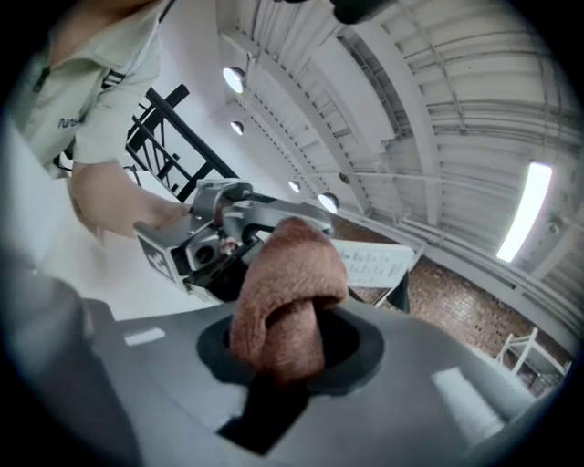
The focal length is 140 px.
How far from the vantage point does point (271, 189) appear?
629.5cm

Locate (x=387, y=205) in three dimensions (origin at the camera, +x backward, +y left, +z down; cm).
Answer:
(-294.1, -225.9, -52.9)

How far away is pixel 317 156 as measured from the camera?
3887 mm

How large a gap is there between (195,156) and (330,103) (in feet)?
14.823

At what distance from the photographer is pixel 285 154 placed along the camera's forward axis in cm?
576.2

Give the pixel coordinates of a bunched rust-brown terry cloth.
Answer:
(286, 279)

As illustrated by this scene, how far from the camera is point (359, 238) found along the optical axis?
334.6 cm

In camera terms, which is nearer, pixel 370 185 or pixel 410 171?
pixel 410 171

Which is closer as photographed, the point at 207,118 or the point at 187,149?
the point at 187,149

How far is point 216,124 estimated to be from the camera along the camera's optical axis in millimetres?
4582

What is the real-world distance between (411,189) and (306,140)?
3036mm

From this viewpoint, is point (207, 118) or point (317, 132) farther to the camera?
point (207, 118)

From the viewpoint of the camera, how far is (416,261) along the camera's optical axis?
1922 millimetres

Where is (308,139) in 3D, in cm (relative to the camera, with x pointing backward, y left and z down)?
(-345.1, -41.4, -247.7)

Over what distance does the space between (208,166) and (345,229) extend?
148.08 inches

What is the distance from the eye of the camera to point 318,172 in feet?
15.623

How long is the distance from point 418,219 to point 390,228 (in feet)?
2.132

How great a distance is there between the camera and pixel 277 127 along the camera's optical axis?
3922 millimetres
